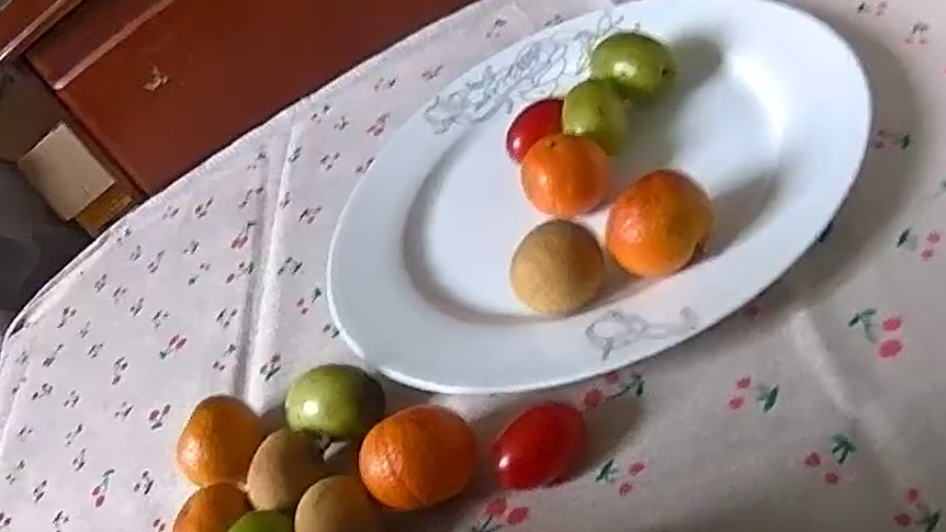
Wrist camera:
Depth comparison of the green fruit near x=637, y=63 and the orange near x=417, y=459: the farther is the green fruit.
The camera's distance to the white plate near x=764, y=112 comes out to 10 in.
